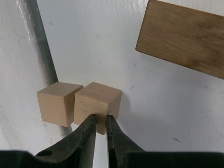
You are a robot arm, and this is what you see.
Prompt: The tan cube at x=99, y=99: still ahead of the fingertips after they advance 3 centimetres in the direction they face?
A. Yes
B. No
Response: B. No

